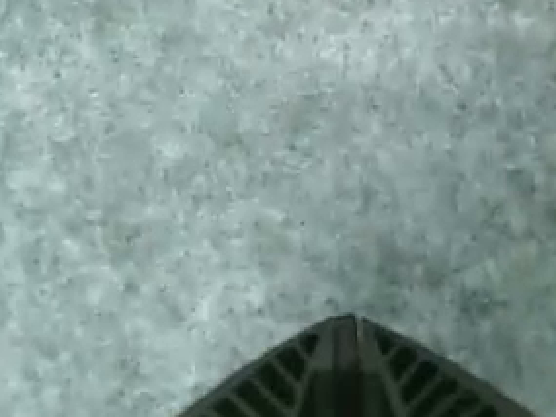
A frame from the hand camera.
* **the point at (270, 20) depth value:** 15.5 cm
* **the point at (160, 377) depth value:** 15.0 cm
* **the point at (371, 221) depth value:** 14.7 cm
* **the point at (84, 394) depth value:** 15.2 cm
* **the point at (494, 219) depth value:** 14.3 cm
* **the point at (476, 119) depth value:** 14.6 cm
